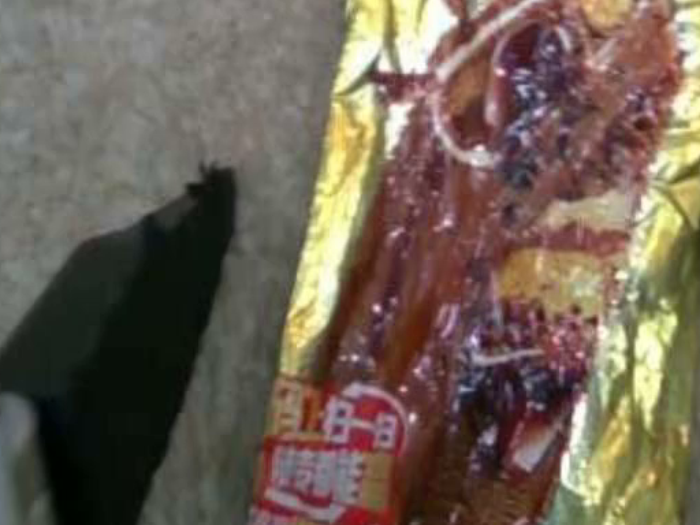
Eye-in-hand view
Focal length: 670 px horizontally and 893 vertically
If I'm looking through this camera, how far away is the snack wrapper @ (537, 234)?
1) 6.9 centimeters
2) 10.5 centimeters
-> 2
From the camera's point of view, which is nearer: pixel (398, 458) or pixel (54, 393)?
1) pixel (54, 393)
2) pixel (398, 458)
-> 1
Find the distance between pixel (550, 151) and the camera.
1) 10.7 centimeters
2) 5.5 centimeters
3) 2.8 centimeters
4) 20.9 centimeters
-> 1
is the camera less than 20 centimeters away from pixel (685, 59)
1) No
2) Yes
-> 2
Pixel (356, 8) — depth?
1) 1.9 centimeters
2) 6.2 centimeters
3) 3.4 centimeters
4) 11.3 centimeters
-> 4
How far from pixel (406, 38) is the snack wrapper @ (537, 234)?
1) 3.3 centimeters
2) 13.1 centimeters
3) 26.0 centimeters
4) 6.6 centimeters
-> 1
what is distance of pixel (406, 38) to the camera
1) 22.6 centimeters
2) 11.1 centimeters
3) 7.8 centimeters
4) 15.8 centimeters
-> 2
Work out how far pixel (401, 74) is from the camera's viewpoint.
1) 2.4 centimeters
2) 11.0 centimeters
3) 1.2 centimeters
4) 5.2 centimeters
-> 2
